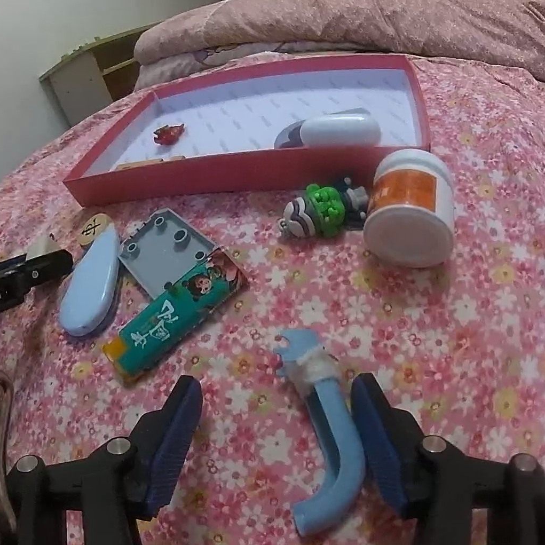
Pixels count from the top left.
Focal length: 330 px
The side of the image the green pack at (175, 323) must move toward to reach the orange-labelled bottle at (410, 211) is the right.
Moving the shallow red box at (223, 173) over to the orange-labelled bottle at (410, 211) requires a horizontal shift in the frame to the right.
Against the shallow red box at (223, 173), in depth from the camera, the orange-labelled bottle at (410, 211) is closer.
